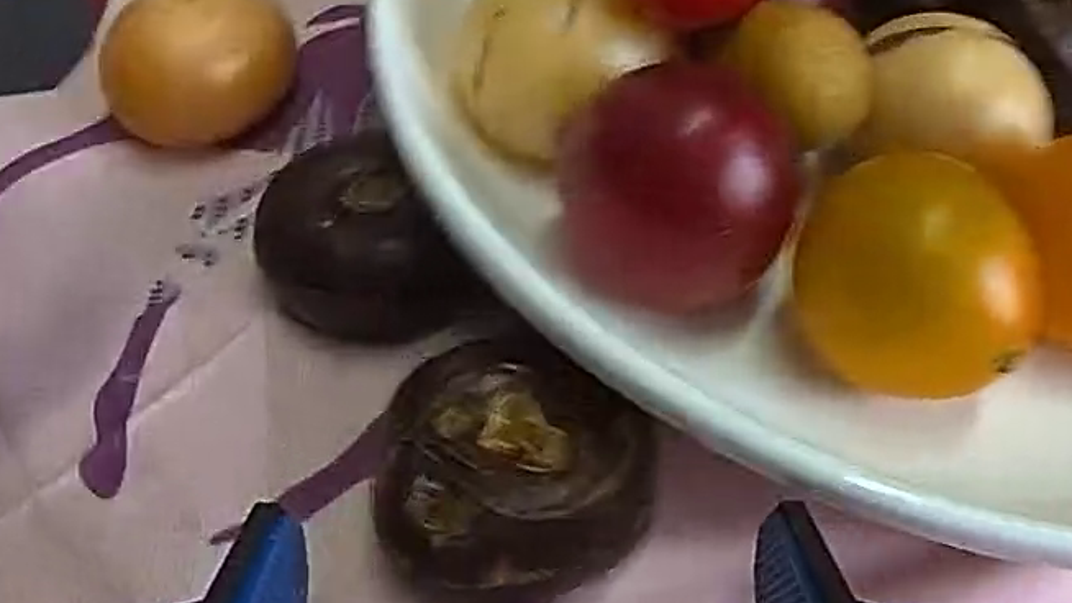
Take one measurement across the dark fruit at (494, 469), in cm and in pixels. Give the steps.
Actual size ≈ 3.8 cm
Endpoints: (388, 455), (655, 491)
Size in pixels = sqrt((655 - 388)^2 + (491 - 455)^2) = 269 px
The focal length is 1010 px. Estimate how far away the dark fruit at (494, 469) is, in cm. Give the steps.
Depth = focal length * actual size / size in pixels = 1010 * 3.8 / 269 = 14.3 cm
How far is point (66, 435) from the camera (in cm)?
16.4
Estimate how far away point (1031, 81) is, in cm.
16.9
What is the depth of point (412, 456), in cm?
14.1
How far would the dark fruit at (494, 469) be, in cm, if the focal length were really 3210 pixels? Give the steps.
Depth = focal length * actual size / size in pixels = 3210 * 3.8 / 269 = 45.3 cm
